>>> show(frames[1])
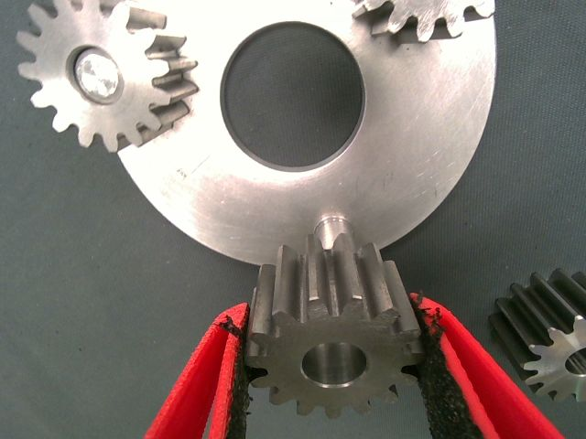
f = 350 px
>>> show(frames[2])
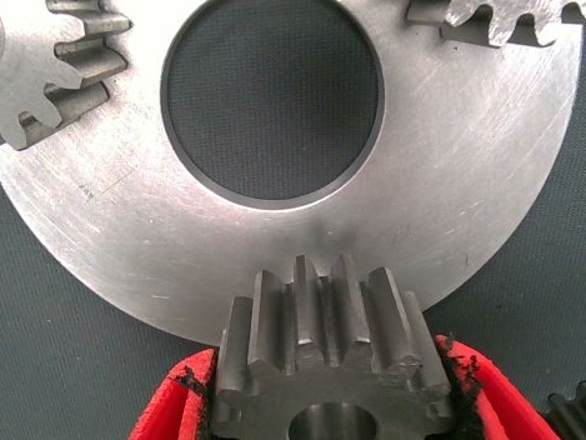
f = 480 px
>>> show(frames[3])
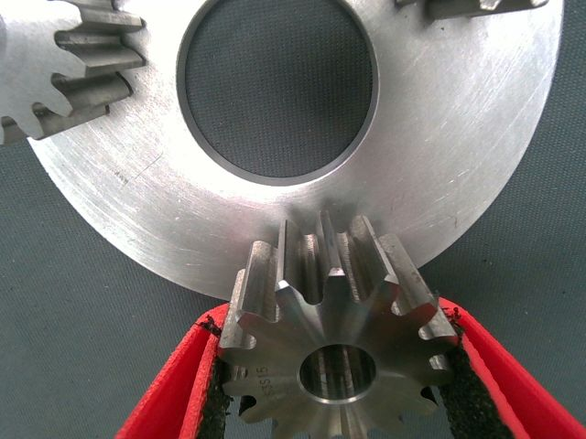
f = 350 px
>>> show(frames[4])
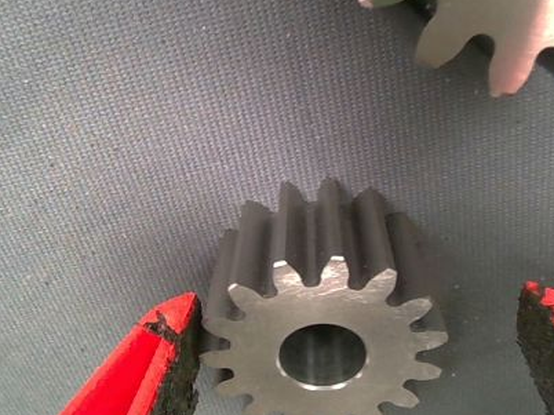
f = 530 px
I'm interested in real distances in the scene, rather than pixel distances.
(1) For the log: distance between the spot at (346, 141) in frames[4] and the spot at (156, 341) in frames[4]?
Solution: 4.8 cm.
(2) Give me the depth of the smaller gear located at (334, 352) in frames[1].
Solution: 8.8 cm.
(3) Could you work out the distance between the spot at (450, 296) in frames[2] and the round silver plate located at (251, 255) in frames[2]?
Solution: 6.0 cm.
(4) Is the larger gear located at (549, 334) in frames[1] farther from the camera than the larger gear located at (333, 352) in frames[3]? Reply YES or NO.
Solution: YES.
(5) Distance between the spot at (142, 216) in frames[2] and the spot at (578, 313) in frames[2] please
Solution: 12.9 cm.
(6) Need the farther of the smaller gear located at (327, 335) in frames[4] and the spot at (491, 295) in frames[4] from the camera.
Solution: The spot at (491, 295) in frames[4].
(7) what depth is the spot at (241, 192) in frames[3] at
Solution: 10.0 cm.
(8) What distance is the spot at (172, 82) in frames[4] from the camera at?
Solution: 9.4 cm.
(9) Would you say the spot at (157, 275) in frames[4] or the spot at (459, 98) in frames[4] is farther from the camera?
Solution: The spot at (157, 275) in frames[4].
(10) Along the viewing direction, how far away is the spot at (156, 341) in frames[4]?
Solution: 8.2 cm.
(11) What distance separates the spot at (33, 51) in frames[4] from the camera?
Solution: 9.2 cm.
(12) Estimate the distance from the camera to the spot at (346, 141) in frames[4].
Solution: 9.9 cm.
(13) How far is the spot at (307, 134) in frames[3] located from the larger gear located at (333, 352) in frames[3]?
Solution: 5.8 cm.
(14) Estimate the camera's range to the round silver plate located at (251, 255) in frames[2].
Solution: 12.4 cm.
